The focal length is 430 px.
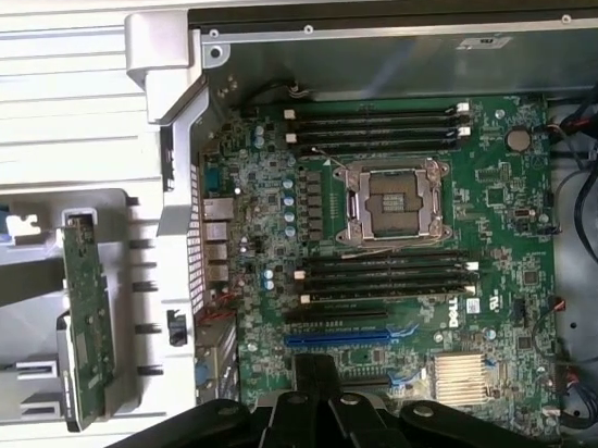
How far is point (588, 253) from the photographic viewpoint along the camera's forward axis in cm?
39.3

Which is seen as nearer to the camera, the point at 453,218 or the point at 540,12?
the point at 540,12

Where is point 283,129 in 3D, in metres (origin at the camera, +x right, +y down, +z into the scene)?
(-0.014, -0.081, 0.375)

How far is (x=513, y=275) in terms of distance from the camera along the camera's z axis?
385mm

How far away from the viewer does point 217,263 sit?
0.358m

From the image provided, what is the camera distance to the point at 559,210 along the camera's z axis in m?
0.389

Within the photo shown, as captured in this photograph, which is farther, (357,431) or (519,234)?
(519,234)

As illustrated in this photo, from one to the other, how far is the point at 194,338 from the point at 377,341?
202 millimetres

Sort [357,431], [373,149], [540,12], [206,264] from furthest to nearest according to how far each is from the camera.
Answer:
[373,149]
[206,264]
[540,12]
[357,431]

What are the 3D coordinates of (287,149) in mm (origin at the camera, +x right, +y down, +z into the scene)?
(-10, -64, 374)

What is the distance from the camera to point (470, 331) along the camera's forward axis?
0.383 m

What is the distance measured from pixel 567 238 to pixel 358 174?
0.651ft

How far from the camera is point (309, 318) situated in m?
0.369

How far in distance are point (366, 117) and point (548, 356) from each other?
0.265m

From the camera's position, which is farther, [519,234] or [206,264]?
[519,234]

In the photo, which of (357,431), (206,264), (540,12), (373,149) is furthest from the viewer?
(373,149)

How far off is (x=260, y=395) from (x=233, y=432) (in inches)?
11.66

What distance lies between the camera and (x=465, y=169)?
0.383 meters

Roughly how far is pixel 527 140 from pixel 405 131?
0.354 ft

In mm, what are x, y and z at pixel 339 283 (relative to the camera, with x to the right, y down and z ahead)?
(35, 51, 372)

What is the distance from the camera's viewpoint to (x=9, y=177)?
1.273 feet

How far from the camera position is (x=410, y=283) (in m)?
0.376

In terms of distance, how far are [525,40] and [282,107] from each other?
0.620ft
